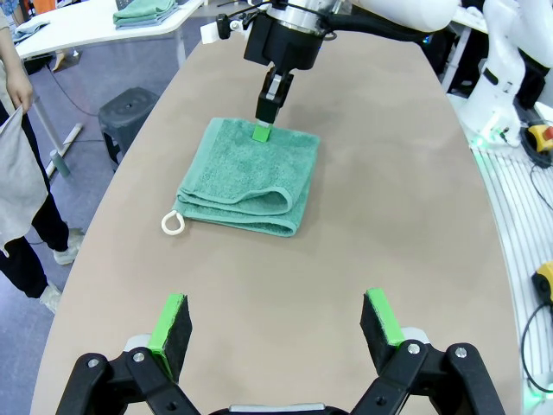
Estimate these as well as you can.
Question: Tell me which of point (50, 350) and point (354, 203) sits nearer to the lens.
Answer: point (50, 350)

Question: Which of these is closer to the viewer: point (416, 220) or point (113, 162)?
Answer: point (416, 220)

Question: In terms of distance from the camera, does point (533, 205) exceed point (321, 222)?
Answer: yes

